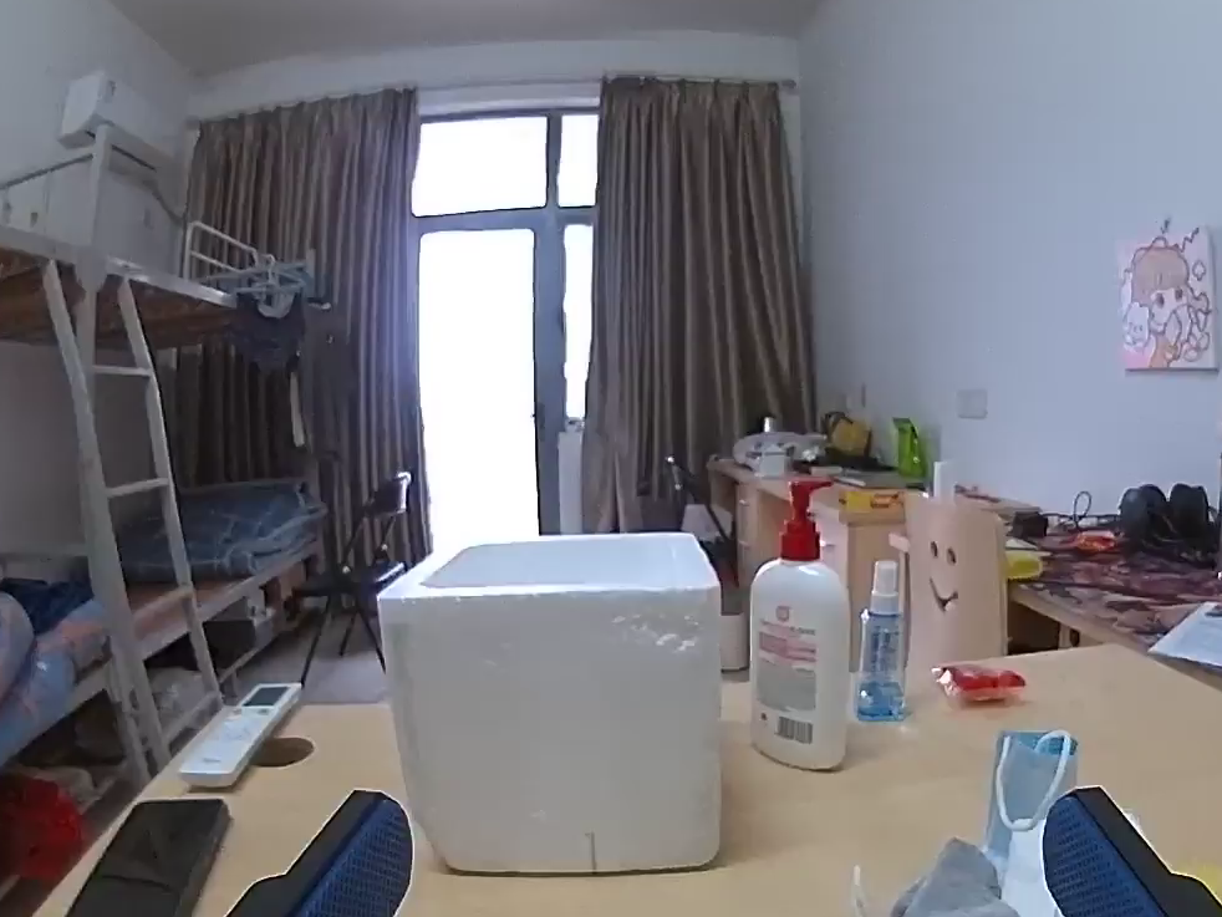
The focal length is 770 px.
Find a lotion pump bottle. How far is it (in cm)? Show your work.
Location: (799, 650)
Endpoints: (796, 479), (802, 769)
Apparent span = sqrt((802 - 796)^2 + (769 - 479)^2) = 290 px
Physical span ≈ 19.9 cm
Distance from the camera = focal length * physical span / apparent span = 770 * 19.9 / 290 = 52.8 cm
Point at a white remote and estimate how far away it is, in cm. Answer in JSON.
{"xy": [240, 730], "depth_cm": 51.1}
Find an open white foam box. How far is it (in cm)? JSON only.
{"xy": [558, 714], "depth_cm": 37.2}
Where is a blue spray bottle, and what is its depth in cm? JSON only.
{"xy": [880, 643], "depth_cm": 60.2}
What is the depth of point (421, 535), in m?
3.672
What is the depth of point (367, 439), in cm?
344.7
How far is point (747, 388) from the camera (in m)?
3.771
